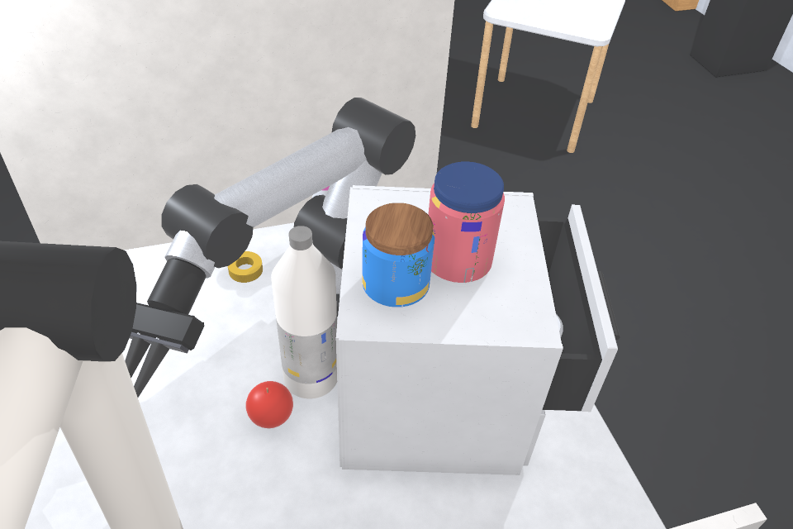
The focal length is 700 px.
Input: What is the distance between the bottle at (x=306, y=316) and the spot at (x=409, y=149), measured point to point?
Output: about 334 millimeters
Input: is the jar at (x=465, y=220) closer than 2000 millimeters to the camera
Output: yes
Input: depth check: the bottle at (x=306, y=316) vs the spot at (x=410, y=69), which is farther
Output: the spot at (x=410, y=69)
Input: The spot at (x=705, y=300) is how far from the camera?
Output: about 2118 millimeters
Input: Please determine how far apart the spot at (x=692, y=227) and the jar at (x=465, y=220) are.
Output: about 1814 millimeters
